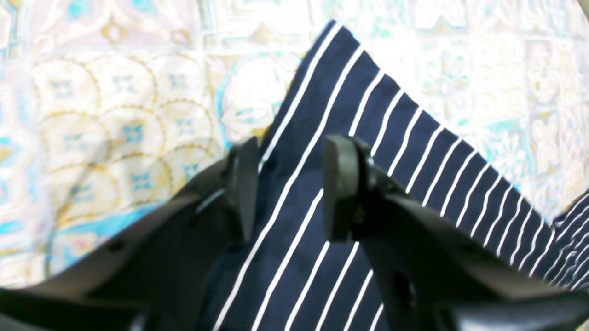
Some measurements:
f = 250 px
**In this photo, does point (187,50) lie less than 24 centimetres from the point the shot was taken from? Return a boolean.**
True

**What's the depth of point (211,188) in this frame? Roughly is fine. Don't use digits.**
Eight centimetres.

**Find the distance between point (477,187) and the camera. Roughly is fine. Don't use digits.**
Twenty-six centimetres.

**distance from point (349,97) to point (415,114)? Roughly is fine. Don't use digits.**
Seven centimetres.

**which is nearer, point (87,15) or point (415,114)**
Point (87,15).

